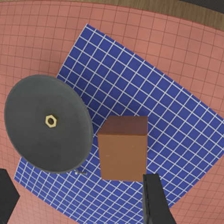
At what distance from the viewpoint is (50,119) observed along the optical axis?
0.263m

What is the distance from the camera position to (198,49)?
206 mm

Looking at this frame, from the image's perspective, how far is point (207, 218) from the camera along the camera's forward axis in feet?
0.886

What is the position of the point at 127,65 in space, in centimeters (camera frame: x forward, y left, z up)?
(22.8, -1.8, 5.7)

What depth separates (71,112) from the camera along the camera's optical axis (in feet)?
0.836

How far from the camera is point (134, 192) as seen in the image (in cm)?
27.7

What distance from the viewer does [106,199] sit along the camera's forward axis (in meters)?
0.290

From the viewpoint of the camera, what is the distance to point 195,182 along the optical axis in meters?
0.253

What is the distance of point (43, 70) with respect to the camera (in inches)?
9.93

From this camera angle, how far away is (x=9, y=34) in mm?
248

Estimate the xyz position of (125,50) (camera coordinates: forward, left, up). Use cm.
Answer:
(22.3, -1.6, 7.4)

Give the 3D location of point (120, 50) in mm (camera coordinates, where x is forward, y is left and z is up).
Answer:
(224, -10, 75)

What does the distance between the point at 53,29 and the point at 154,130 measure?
7.50 inches
